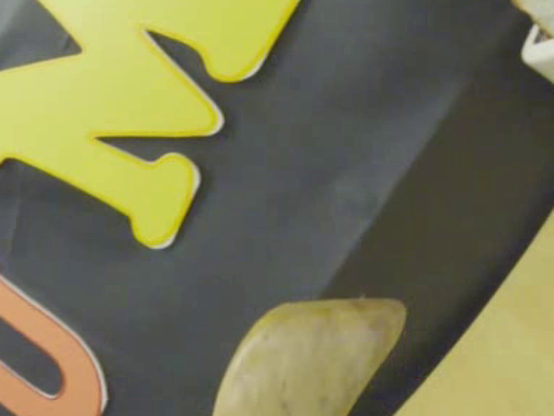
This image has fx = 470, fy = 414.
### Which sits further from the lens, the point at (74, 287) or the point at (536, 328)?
point at (74, 287)

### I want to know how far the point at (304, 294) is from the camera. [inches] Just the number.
20.2

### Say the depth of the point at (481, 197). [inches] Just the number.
18.5

